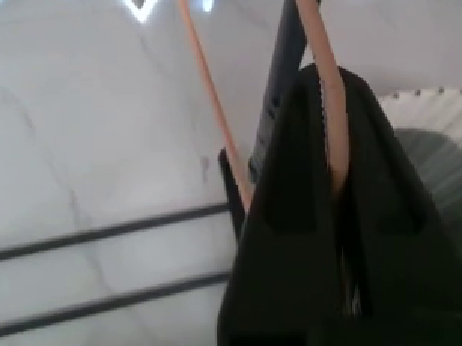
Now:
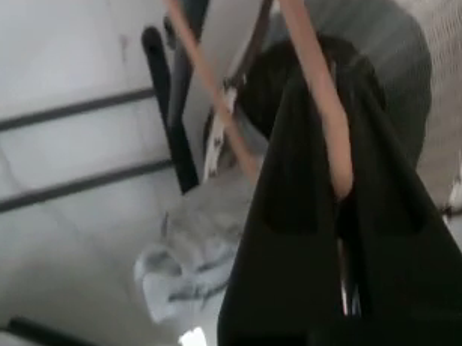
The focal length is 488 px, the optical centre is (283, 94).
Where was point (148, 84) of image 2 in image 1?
[223, 200]
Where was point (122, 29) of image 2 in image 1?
[204, 152]
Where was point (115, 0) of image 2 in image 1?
[200, 126]
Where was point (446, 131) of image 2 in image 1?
out of view
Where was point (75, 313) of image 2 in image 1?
out of view
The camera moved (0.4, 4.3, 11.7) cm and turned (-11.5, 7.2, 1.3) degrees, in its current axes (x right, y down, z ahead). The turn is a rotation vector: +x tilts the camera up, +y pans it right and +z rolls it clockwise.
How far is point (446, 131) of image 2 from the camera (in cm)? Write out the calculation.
In image 1: out of view, so can't triangulate
Depth: about 67.7 cm
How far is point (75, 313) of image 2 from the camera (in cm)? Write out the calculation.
In image 1: out of view, so can't triangulate
Depth: about 85.3 cm
